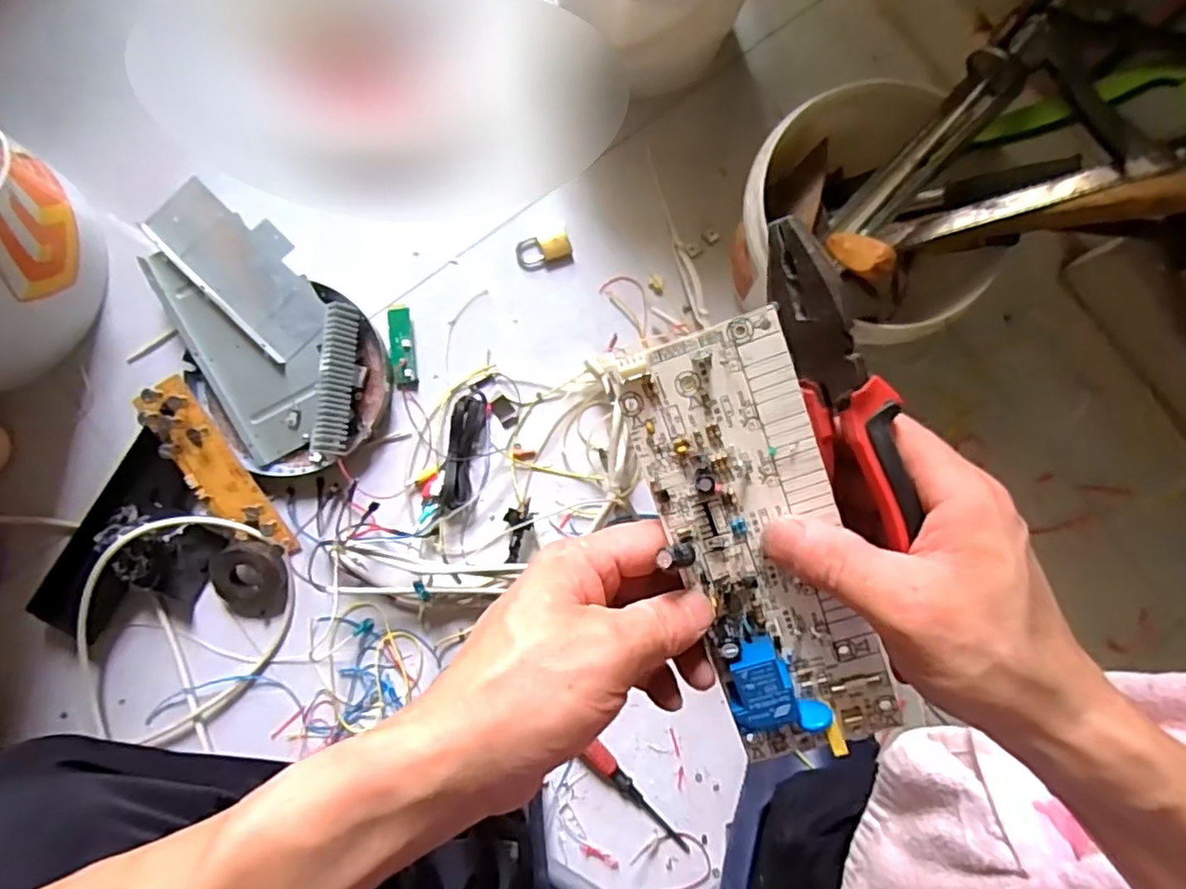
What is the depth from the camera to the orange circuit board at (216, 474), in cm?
64.7
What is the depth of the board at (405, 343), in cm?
68.3
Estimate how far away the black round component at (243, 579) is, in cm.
64.9
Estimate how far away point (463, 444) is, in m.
0.664
